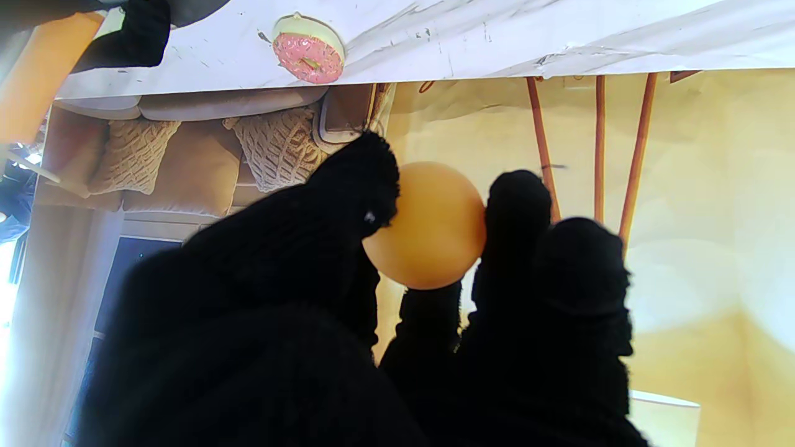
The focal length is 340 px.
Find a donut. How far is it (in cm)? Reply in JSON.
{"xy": [307, 45], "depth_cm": 38.0}
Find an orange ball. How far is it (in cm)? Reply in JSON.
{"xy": [423, 250], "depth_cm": 10.8}
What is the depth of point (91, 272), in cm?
76.4
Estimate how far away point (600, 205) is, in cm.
45.4
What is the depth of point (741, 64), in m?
0.39
